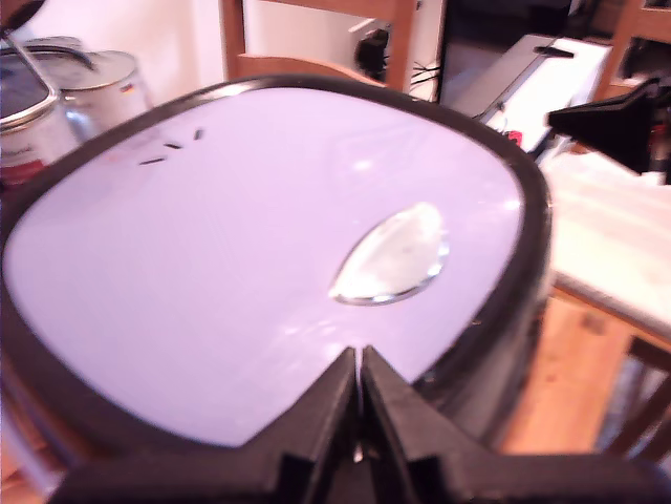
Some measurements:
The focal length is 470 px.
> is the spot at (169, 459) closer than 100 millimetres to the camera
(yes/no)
Yes.
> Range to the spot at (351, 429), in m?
0.112 metres.
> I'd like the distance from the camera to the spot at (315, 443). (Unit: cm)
8.2 centimetres.
